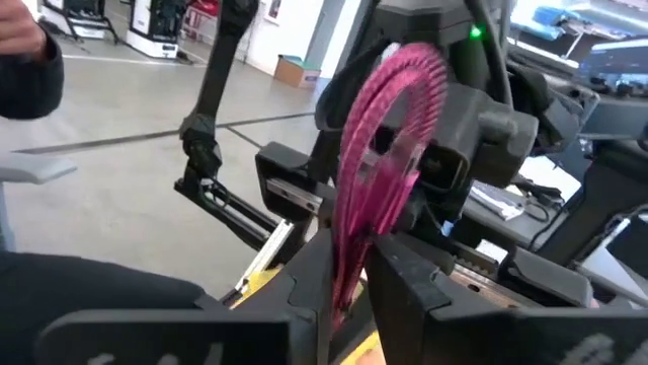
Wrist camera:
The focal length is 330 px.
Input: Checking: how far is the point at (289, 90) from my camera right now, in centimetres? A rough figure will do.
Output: Approximately 511 centimetres.
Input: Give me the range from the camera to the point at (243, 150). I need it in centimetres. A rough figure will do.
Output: Estimated at 285 centimetres.
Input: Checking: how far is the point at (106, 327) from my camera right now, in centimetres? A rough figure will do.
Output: It's about 3 centimetres away.
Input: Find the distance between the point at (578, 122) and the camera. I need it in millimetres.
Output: Estimated at 228 millimetres.
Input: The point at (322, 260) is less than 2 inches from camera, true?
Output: No
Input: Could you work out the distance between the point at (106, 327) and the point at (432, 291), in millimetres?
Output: ~55 millimetres
